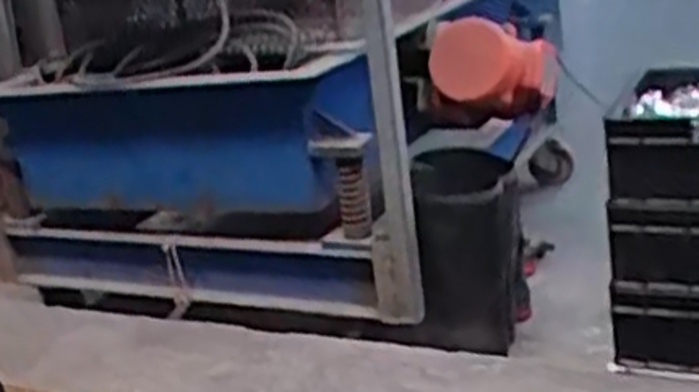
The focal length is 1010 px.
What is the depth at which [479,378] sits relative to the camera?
43.43 inches

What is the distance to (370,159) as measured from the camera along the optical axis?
4.547 feet

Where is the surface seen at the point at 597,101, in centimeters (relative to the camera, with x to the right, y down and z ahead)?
(57.0, -21.8, 234.8)

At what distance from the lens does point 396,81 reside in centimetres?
143.4

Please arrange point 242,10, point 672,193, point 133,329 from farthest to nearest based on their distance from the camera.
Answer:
point 242,10, point 133,329, point 672,193

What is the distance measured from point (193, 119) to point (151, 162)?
0.10m

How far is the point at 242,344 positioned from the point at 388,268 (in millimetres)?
269

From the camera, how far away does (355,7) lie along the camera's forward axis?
4.454ft

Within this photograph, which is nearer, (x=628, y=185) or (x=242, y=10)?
(x=628, y=185)

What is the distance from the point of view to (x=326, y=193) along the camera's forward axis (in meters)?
1.39

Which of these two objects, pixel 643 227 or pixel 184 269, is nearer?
pixel 643 227

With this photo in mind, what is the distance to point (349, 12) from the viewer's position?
1.38 metres

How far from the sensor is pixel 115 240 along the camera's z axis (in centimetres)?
159.6

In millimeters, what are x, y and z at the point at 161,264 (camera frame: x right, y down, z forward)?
(-293, 107, 1563)

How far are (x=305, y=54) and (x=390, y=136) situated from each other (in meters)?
0.16

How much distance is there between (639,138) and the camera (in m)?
1.06

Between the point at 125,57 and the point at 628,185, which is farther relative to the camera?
the point at 125,57

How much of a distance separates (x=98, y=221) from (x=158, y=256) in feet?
0.39

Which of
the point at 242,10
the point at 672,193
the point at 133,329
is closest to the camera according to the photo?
the point at 672,193

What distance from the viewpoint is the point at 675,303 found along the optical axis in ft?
3.92

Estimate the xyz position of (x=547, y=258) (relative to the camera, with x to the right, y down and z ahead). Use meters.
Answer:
(0.347, 0.110, 1.782)

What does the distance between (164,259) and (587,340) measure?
679 millimetres

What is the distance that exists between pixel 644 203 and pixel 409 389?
332mm
